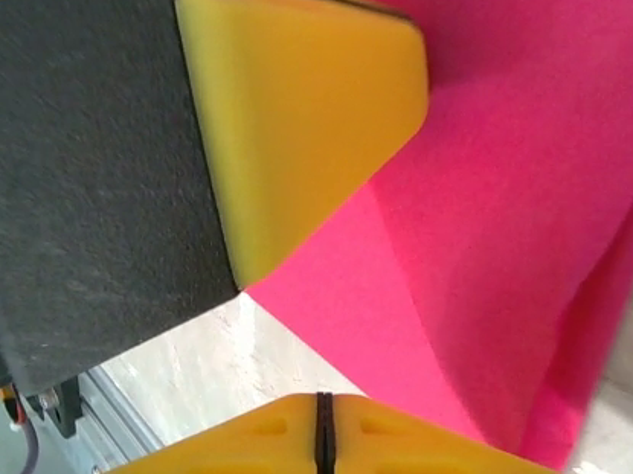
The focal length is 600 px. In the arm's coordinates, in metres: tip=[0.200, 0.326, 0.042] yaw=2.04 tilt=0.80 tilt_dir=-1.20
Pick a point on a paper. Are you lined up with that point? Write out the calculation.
Paper: pixel (552, 90)
Going straight down, the gripper lands at: (446, 336)
Gap right in the picture ≈ 0.015 m
Gap up in the picture ≈ 0.050 m
Picture right, in the arm's axes = (cos(yaw), sin(yaw)) = (cos(2.04), sin(2.04)) = (-0.452, 0.892)
Picture up, in the arm's axes = (-sin(yaw), cos(yaw)) = (-0.892, -0.452)
Move = gap right · picture right + gap up · picture up = 0.015 · (-0.452, 0.892) + 0.050 · (-0.892, -0.452) = (-0.051, -0.009) m
Goal = tip + move = (0.200, 0.326) + (-0.051, -0.009) = (0.149, 0.317) m
Length of the move = √((-0.051)² + (-0.009)²) = 0.052 m
Lined up (within 0.02 m)? 0.052 ≥ 0.02, so no
